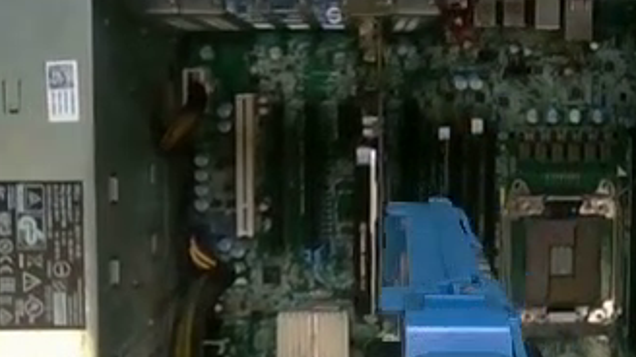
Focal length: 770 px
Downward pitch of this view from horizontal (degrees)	82
